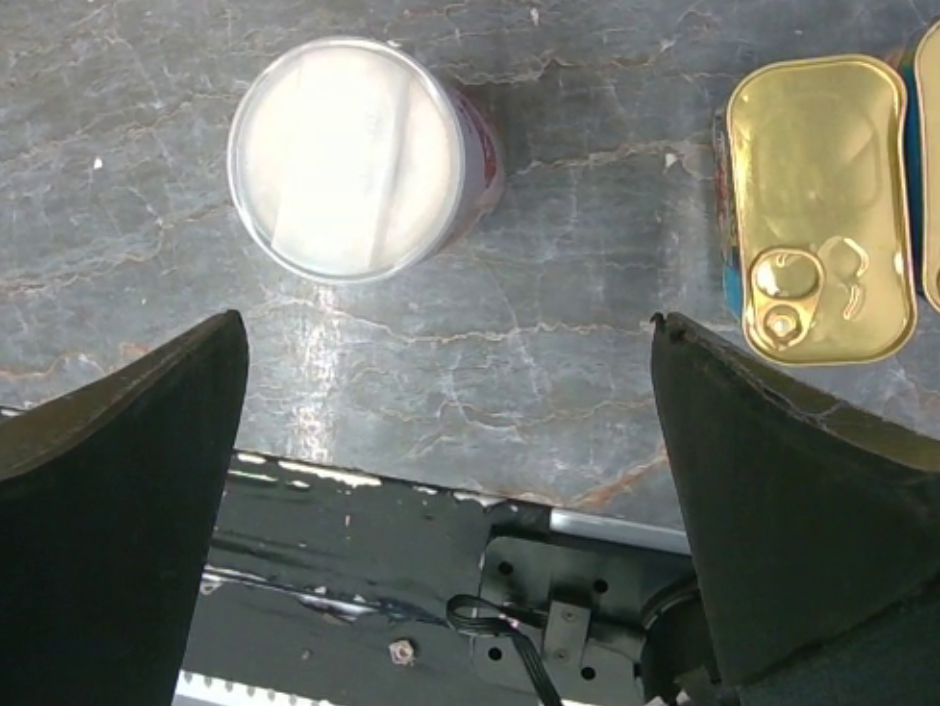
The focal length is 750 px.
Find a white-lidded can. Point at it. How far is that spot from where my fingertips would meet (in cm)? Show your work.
Where the fingertips would meet: at (446, 341), depth ≈ 14.9 cm
White-lidded can: at (364, 166), depth ≈ 19.6 cm
Ahead = object depth − fingertip depth = 19.6 − 14.9 = 4.7 cm
Right of the fingertips ≈ -2.2 cm
Down from the fingertips ≈ -4.0 cm
Total distance = √(ahead² + right² + down²) = √(4.7² + (-2.2)² + (-4.0)²) = 6.6 cm
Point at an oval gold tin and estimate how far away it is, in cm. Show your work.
Position in the image: (816, 124)
Edge pixels: (813, 59), (829, 363)
Size in the image = √((829 − 813)² + (363 − 59)²) = 304 px
True size ≈ 10.0 cm
Distance from the camera = focal length × true size / size in the image = 750 × 10.0 / 304 = 24.7 cm
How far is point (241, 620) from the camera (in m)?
0.35
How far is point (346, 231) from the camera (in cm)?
19.8
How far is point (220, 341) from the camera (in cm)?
13.4
